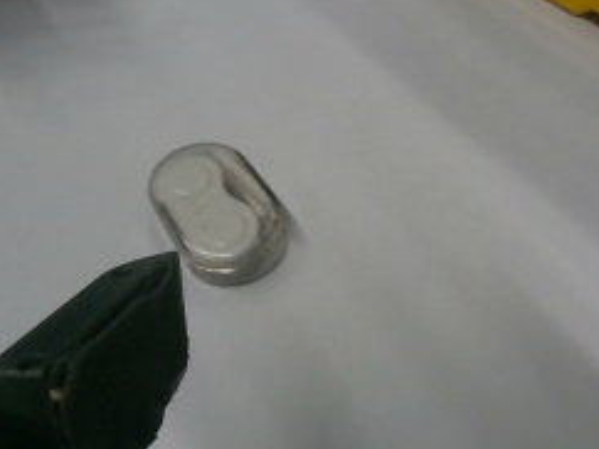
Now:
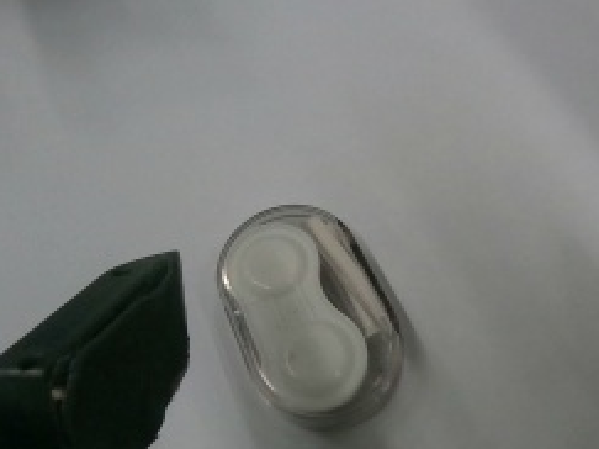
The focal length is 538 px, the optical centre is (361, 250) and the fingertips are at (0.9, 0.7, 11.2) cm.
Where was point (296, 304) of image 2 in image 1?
[207, 200]
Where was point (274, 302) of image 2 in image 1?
[191, 200]
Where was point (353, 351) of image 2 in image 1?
[248, 223]
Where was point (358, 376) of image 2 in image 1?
[251, 237]
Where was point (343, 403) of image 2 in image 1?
[243, 256]
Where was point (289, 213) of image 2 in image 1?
[200, 147]
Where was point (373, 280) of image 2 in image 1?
[260, 181]
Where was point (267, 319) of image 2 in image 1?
[186, 210]
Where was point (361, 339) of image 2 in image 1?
[254, 217]
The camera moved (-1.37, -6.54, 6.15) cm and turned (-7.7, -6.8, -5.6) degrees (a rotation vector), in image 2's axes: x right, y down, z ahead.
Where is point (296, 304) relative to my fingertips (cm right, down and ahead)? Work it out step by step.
Same point in image 1: (207, 200)
Lens distortion: small
With the camera's turn undone = (207, 200) rotated by (7.7, 6.8, 5.6) degrees = (280, 116)
Shift in y = 116 - 304 = -188 px
Pixels from centre = 116 - 250 = -134 px
Depth = (focal length * move down - pixels from centre * move ahead) / shift = (538 * (-6.54) - (-134) * 6.15) / (-188) = (-3518.52 - (-824.1)) / (-188) = -2694.42 / (-188) = 14.3 cm
Right of the camera = (x - centre x) * depth / focal length = (296 - 361) * 14.3 / 538 = -1.7 cm
Down from the camera = (y - centre y) * depth / focal length = (304 - 250) * 14.3 / 538 = 1.4 cm
From the fingertips = (right, down, depth) - fingertips = (-1.7, 1.4, 14.3) - (0.9, 0.7, 11.2) = (-2.6, 0.7, 3.1) cm
Between the fingers? no
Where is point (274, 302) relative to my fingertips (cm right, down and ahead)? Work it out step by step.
Same point in image 1: (191, 200)
Lens distortion: small
With the camera's turn undone = (191, 200) rotated by (7.7, 6.8, 5.6) degrees = (265, 115)
Shift in y = 115 - 302 = -187 px
Pixels from centre = 115 - 250 = -135 px
Depth = (focal length * move down - pixels from centre * move ahead) / shift = (538 * (-6.54) - (-135) * 6.15) / (-187) = (-3518.52 - (-830.25)) / (-187) = -2688.27 / (-187) = 14.4 cm
Right of the camera = (x - centre x) * depth / focal length = (274 - 361) * 14.4 / 538 = -2.3 cm
Down from the camera = (y - centre y) * depth / focal length = (302 - 250) * 14.4 / 538 = 1.4 cm
From the fingertips = (right, down, depth) - fingertips = (-2.3, 1.4, 14.4) - (0.9, 0.7, 11.2) = (-3.2, 0.7, 3.2) cm
Between the fingers? no
